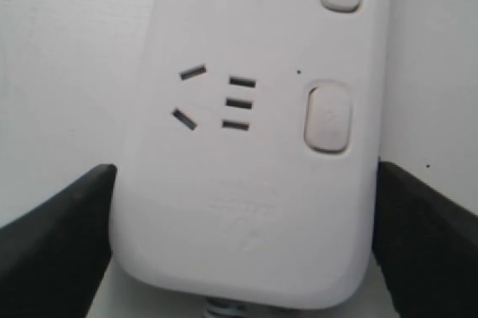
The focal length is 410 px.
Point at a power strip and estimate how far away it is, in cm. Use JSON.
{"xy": [245, 192], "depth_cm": 10.1}
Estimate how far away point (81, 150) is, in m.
0.14
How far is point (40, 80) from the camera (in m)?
0.14
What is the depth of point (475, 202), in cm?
14.2
